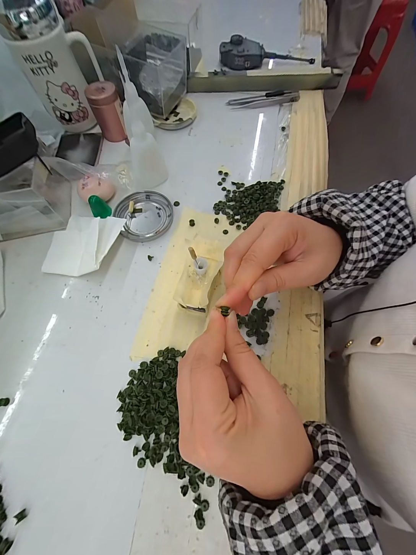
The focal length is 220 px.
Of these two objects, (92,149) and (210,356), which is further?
(92,149)

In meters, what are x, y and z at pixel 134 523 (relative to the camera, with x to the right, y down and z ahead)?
(-0.061, 0.204, 0.182)

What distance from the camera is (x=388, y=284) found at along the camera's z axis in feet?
0.703

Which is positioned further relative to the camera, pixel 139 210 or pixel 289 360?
pixel 139 210

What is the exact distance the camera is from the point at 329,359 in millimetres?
290

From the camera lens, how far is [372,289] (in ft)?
0.768

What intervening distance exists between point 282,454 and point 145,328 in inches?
6.69

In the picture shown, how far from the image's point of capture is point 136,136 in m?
0.267

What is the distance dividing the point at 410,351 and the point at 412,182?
236 millimetres

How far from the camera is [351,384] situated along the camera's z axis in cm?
20.9

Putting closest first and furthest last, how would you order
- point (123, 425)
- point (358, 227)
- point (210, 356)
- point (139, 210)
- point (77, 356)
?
1. point (210, 356)
2. point (358, 227)
3. point (123, 425)
4. point (77, 356)
5. point (139, 210)

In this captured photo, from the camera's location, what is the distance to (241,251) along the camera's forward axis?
6.83 inches

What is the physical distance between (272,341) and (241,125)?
360mm

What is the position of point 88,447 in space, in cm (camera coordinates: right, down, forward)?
(-11.1, 15.8, 20.4)

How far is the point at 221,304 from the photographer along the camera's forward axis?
16.2 centimetres

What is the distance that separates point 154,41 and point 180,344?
0.469 metres

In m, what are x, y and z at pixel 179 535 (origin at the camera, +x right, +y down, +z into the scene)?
(-0.023, 0.209, 0.178)

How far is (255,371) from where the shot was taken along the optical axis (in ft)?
0.475

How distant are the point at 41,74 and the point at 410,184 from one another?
51.1 centimetres

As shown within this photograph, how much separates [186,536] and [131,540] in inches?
1.74

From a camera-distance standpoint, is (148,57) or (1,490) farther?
(148,57)

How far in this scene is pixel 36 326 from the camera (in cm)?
24.9

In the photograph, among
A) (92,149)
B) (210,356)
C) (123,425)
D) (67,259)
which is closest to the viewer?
(210,356)
